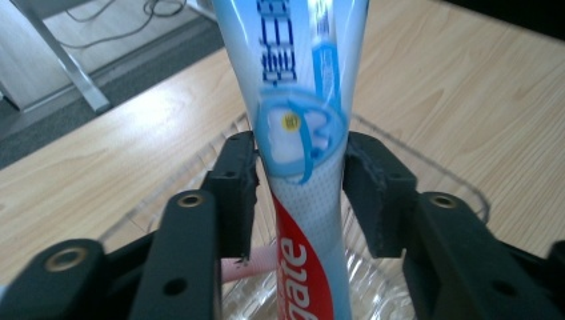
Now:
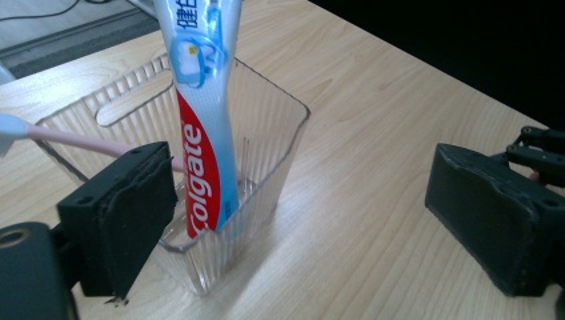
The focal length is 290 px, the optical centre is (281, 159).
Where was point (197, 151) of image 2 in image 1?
[301, 275]
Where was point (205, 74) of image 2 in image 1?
[313, 159]
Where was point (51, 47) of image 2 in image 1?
[130, 63]
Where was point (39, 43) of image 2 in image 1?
[121, 61]
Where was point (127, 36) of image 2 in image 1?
[194, 45]
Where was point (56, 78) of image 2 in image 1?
[123, 117]
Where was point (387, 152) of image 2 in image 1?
[547, 199]
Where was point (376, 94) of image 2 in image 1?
[512, 105]
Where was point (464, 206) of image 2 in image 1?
on the gripper
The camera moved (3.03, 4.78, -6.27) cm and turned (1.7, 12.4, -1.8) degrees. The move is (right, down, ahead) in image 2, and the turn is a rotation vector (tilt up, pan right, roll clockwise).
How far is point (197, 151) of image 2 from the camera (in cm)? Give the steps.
Match in image 1: (301, 275)
Lens distortion: small
Without the rotation = (301, 275) rotated by (-1.7, -12.4, 1.8) degrees = (234, 286)
Shift in y = 286 − 151 = 135 px
Pixels from centre = 286 − 159 = 127 px
Depth = (focal length × move down − pixels from centre × move ahead) / shift = (290 × 4.78 − 127 × (-6.27)) / 135 = (1386.2 − (-796.29)) / 135 = 2182.49 / 135 = 16.2 cm
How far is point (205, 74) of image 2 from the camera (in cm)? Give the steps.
Match in image 1: (313, 159)
Lens distortion: small
Without the rotation = (313, 159) rotated by (-1.7, -12.4, 1.8) degrees = (250, 168)
Shift in y = 168 − 74 = 94 px
Pixels from centre = 168 − 159 = 9 px
Depth = (focal length × move down − pixels from centre × move ahead) / shift = (290 × 4.78 − 9 × (-6.27)) / 94 = (1386.2 − (-56.43)) / 94 = 1442.63 / 94 = 15.3 cm
